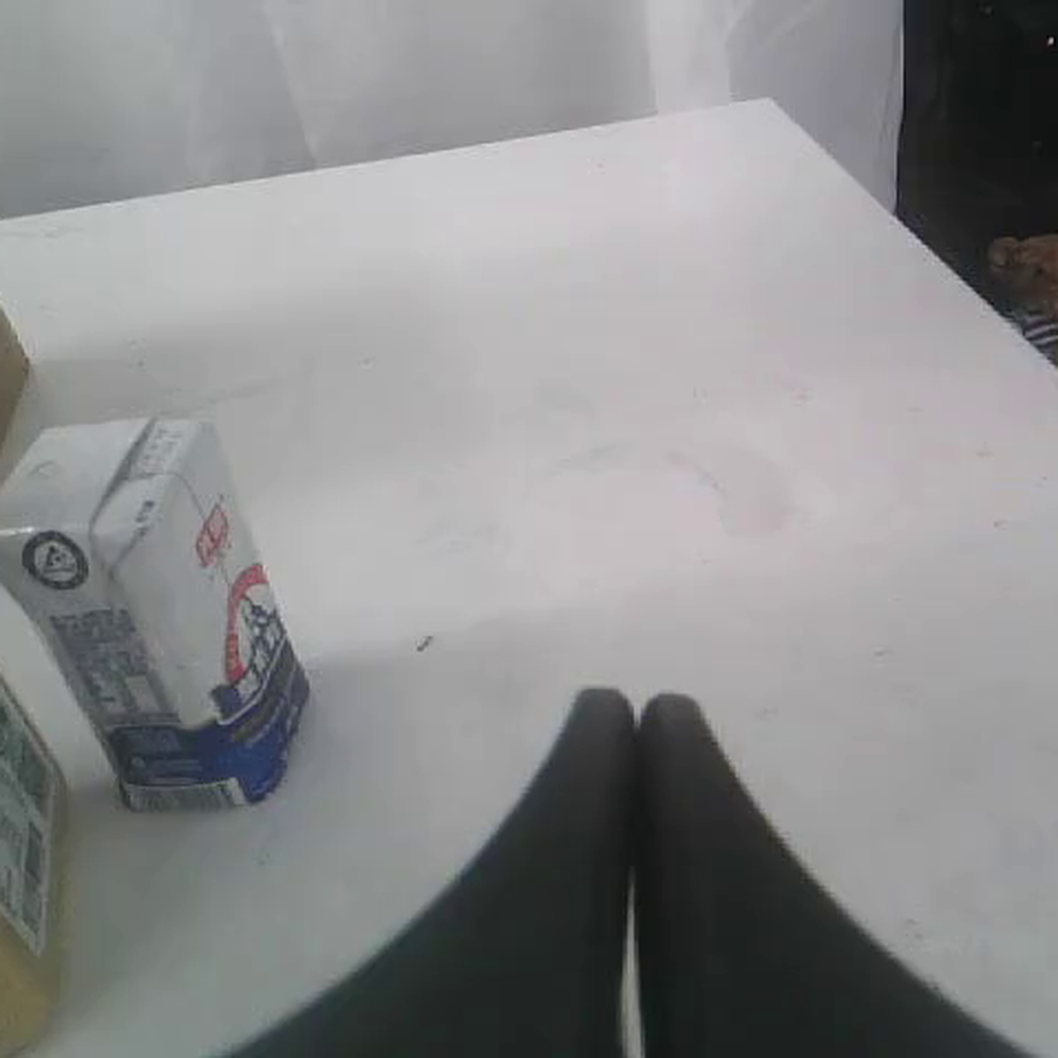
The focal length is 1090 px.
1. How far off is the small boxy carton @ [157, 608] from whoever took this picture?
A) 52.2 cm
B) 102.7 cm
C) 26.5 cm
C
